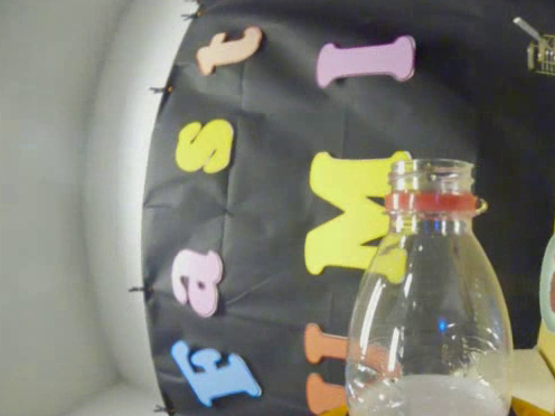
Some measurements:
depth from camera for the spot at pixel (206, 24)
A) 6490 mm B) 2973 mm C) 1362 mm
C)
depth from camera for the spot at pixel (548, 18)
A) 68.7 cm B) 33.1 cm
A)
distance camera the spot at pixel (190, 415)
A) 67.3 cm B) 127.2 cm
B)
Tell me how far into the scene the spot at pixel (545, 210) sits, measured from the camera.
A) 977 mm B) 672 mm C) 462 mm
B)
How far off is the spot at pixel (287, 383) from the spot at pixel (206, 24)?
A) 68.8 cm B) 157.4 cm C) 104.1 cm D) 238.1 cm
B)
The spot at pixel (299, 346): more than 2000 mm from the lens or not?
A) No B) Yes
A)
